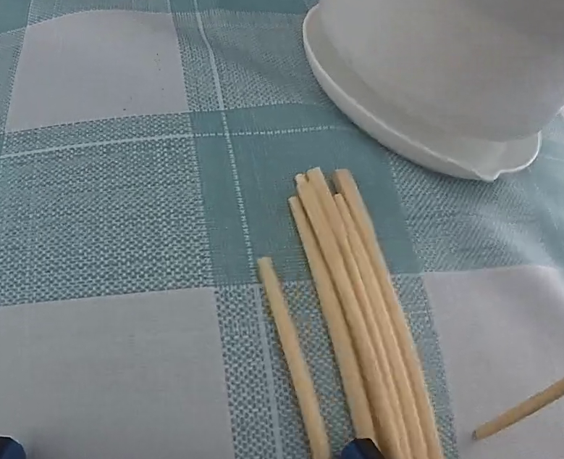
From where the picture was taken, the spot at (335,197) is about 15.2 centimetres away.
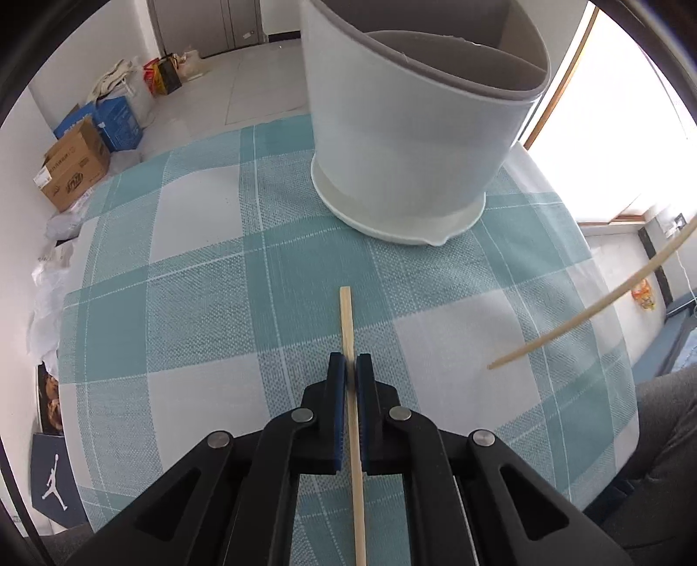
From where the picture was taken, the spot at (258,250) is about 14.9 centimetres away.
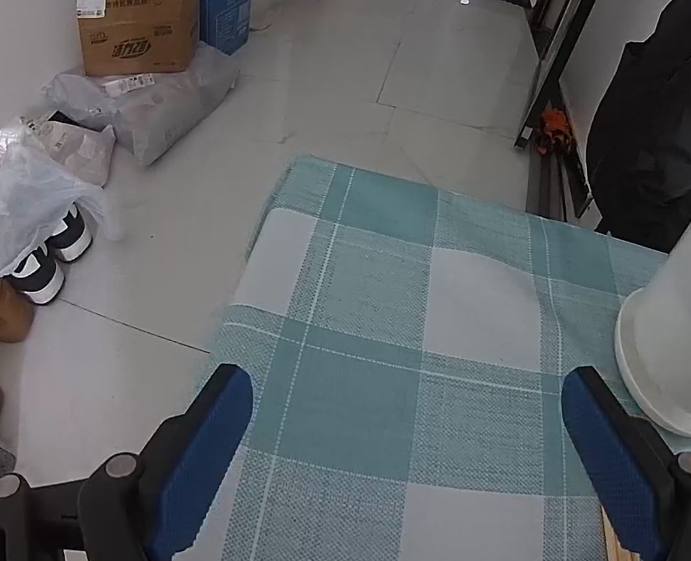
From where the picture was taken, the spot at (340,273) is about 25.8 centimetres away.
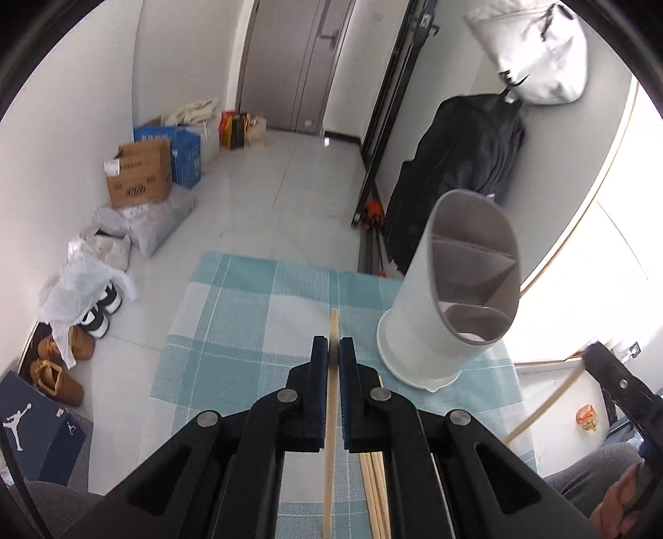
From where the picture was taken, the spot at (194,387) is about 19.9 centimetres away.
